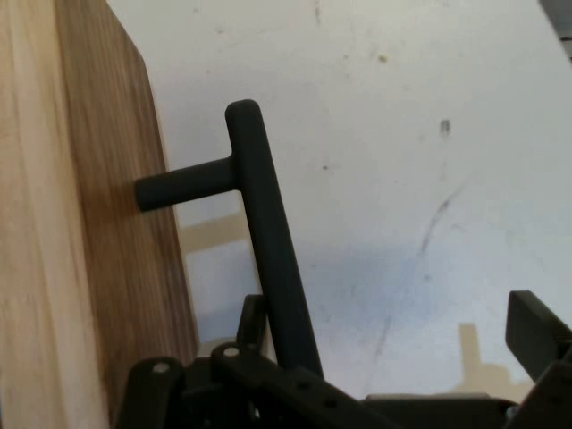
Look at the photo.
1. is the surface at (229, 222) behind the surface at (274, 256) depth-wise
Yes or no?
yes
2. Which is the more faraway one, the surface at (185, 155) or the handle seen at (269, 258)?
I'd go with the surface at (185, 155).
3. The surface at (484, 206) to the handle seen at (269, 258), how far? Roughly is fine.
~129 millimeters
